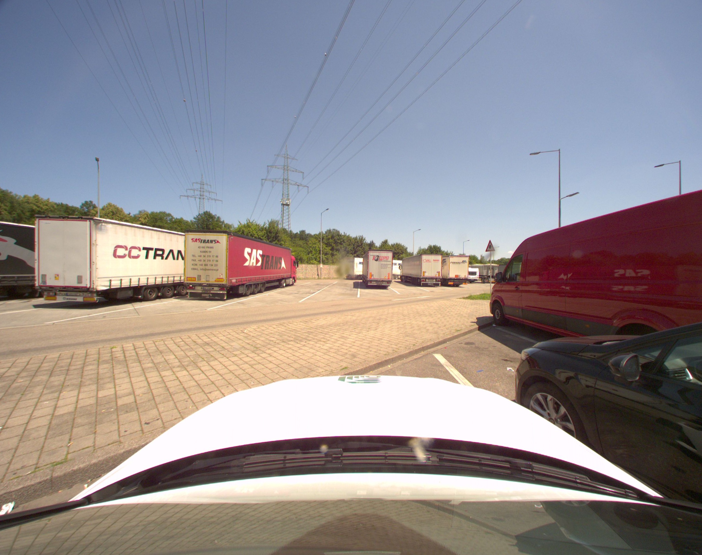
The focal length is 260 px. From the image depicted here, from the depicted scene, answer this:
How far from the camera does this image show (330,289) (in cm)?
2513

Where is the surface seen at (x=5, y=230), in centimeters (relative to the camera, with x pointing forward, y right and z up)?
(1317, -1757, 224)

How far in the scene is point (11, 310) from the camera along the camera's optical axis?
1117 centimetres

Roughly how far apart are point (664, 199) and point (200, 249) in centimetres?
1738

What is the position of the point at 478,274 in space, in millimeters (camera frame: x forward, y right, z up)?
(44273, 20717, 212)

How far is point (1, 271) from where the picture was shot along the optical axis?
43.4ft

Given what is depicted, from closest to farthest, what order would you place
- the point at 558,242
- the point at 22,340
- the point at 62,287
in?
the point at 558,242, the point at 22,340, the point at 62,287

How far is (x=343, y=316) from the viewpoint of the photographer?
8729mm

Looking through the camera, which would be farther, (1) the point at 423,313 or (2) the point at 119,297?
(2) the point at 119,297

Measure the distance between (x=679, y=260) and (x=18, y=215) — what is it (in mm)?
119247

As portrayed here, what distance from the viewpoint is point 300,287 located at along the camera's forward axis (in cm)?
2636

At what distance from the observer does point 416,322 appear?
787cm

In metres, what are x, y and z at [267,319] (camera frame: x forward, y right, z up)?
(8.99, -3.01, -1.46)

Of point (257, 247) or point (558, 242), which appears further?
point (257, 247)

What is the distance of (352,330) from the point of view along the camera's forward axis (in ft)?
22.3

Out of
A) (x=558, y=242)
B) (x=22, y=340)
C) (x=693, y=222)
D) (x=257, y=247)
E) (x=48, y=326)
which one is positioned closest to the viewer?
(x=693, y=222)

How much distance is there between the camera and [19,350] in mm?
5382

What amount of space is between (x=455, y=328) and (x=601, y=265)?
349 centimetres

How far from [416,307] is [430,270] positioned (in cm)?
2170

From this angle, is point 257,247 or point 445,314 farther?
point 257,247

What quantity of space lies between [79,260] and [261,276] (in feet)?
33.0

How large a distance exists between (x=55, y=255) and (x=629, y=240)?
18.8m

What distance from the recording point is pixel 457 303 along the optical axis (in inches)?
505
